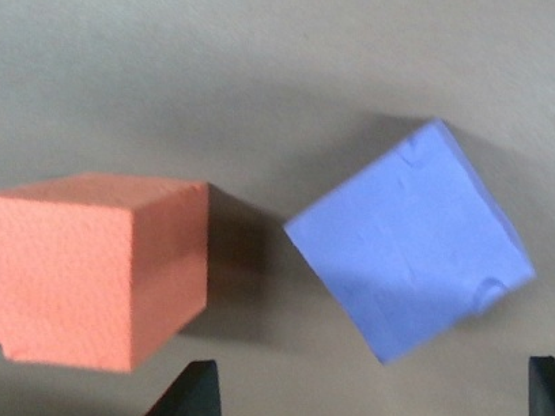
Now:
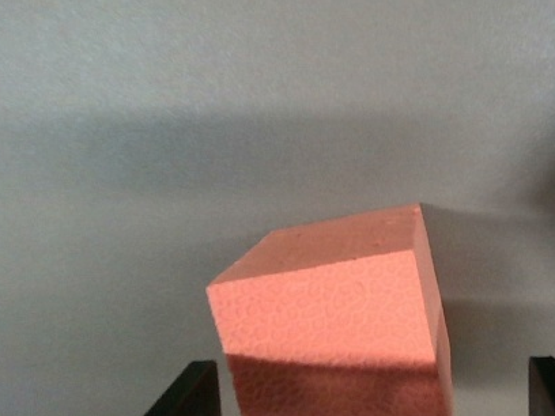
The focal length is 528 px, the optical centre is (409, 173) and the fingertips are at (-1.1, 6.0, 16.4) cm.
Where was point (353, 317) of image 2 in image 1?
[75, 249]
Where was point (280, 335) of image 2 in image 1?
[19, 247]
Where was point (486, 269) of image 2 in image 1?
[250, 252]
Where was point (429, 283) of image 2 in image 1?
[171, 244]
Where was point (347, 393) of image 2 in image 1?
[57, 305]
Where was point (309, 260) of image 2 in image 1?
[61, 197]
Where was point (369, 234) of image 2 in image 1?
[130, 192]
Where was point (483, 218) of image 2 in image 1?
[258, 210]
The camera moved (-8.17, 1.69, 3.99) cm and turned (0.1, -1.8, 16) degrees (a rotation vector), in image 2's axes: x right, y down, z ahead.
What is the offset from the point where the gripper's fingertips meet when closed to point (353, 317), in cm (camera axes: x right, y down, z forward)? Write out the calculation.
Match in image 1: (75, 249)
Lens distortion: small
Corrected for the turn = (75, 249) rotated by (-0.1, 1.8, -16) degrees = (131, 334)
Disparity in x = 131 − 353 = -222 px
Pixels from centre = 131 − 409 = -278 px
Depth = (focal length × move right − pixels from centre × move ahead) ÷ disparity = (528 × (-8.17) − (-278) × 3.99) ÷ (-222) = (-4313.76 − (-1109.22)) ÷ (-222) = -3204.54 ÷ (-222) = 14.4 cm
Right of the camera = (x − centre x) × depth ÷ focal length = (353 − 409) × 14.4 ÷ 528 = -1.5 cm
Down from the camera = (y − centre y) × depth ÷ focal length = (317 − 173) × 14.4 ÷ 528 = 3.9 cm
From the fingertips = (right, down, depth) − fingertips = (-1.5, 3.9, 14.4) − (-1.1, 6.0, 16.4) = (-0.4, -2.1, -2.0) cm
Would closing now pinch that exact spot? no
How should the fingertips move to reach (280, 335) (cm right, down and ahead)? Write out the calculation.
Match in image 1: (19, 247)
Lens distortion: small
Corrected for the turn = (19, 247) rotated by (-0.1, 1.8, -16) degrees = (78, 347)
Disparity in x = 78 − 280 = -202 px
Pixels from centre = 78 − 409 = -331 px
Depth = (focal length × move right − pixels from centre × move ahead) ÷ disparity = (528 × (-8.17) − (-331) × 3.99) ÷ (-202) = (-4313.76 − (-1320.69)) ÷ (-202) = -2993.07 ÷ (-202) = 14.8 cm
Right of the camera = (x − centre x) × depth ÷ focal length = (280 − 409) × 14.8 ÷ 528 = -3.6 cm
Down from the camera = (y − centre y) × depth ÷ focal length = (335 − 173) × 14.8 ÷ 528 = 4.5 cm
From the fingertips = (right, down, depth) − fingertips = (-3.6, 4.5, 14.8) − (-1.1, 6.0, 16.4) = (-2.5, -1.5, -1.6) cm
Would closing now pinch that exact spot? maybe
